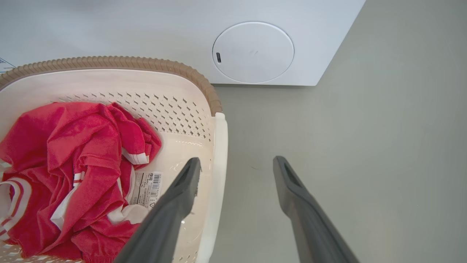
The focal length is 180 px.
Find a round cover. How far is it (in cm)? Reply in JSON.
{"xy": [253, 52], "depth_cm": 27.3}
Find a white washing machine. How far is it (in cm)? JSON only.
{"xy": [146, 29], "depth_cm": 24.6}
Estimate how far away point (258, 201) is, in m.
0.284
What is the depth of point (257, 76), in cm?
31.9
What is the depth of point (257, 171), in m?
0.302
